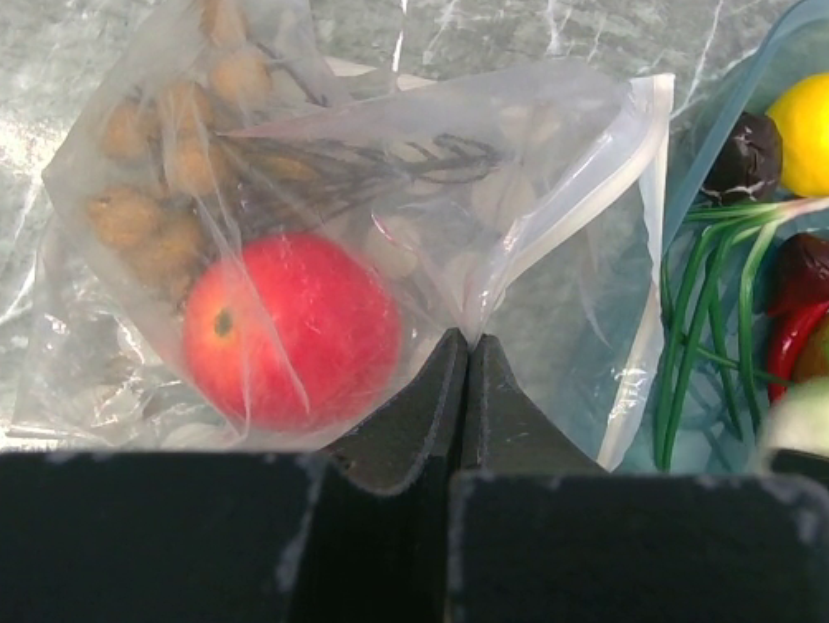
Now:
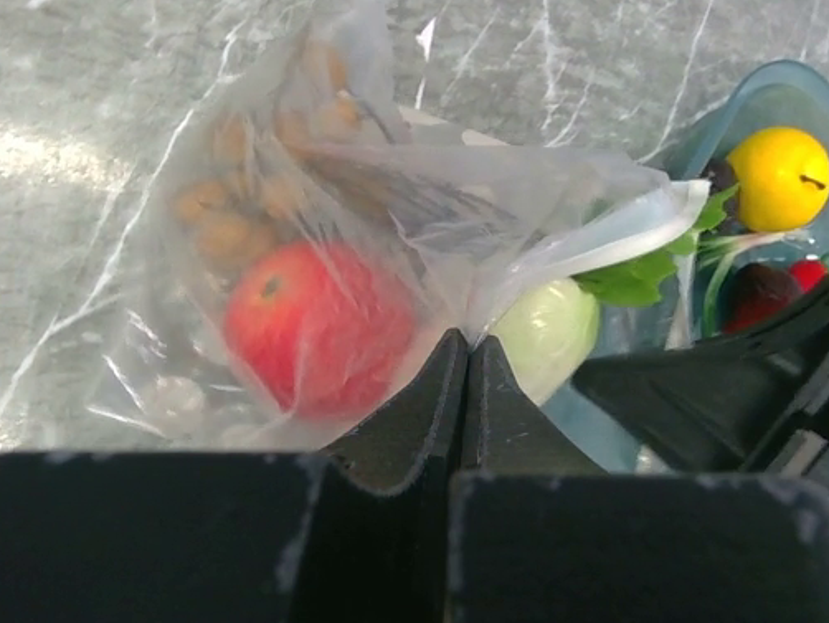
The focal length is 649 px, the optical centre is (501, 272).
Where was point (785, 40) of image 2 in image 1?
out of view
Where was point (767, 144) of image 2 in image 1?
[814, 93]
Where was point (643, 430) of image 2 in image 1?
moved
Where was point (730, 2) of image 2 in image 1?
out of view
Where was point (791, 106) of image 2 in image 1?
out of view
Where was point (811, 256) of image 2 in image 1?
out of view
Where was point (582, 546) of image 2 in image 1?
on the gripper
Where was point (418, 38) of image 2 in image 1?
out of view
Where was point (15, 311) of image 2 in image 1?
out of view
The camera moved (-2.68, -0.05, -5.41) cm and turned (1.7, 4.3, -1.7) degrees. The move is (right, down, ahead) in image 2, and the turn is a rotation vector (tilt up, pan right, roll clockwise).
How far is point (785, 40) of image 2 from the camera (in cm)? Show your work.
In image 1: out of view, so can't triangulate
Estimated depth: about 55.7 cm
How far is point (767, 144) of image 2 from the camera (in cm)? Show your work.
In image 1: (814, 93)
Lens distortion: small
Corrected for the turn = (814, 93) rotated by (-1.7, -4.3, 1.7) degrees = (759, 127)
Disparity in y = 127 - 144 = -17 px
Pixels from centre = 127 - 272 = -145 px
Depth = (focal length * move down - pixels from centre * move ahead) / disparity = (649 * (-0.05) - (-145) * (-5.41)) / (-17) = (-32.45 - 784.45) / (-17) = -816.9 / (-17) = 48.1 cm
